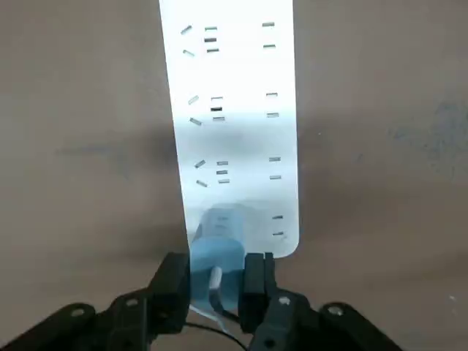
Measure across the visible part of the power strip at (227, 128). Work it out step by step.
Physical span: about 7.8 cm
Endpoints: (175, 130), (296, 126)
Span in the image = sqrt((296 - 175)^2 + (130 - 126)^2) = 121 px
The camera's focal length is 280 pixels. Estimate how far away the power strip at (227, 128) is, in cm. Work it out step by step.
Distance = focal length * physical span / span in the image = 280 * 7.8 / 121 = 18.0 cm
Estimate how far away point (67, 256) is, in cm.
22.5
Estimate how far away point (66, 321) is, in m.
0.085
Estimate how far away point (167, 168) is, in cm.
21.1
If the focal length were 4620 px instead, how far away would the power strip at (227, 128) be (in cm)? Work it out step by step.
Distance = focal length * physical span / span in the image = 4620 * 7.8 / 121 = 297.8 cm
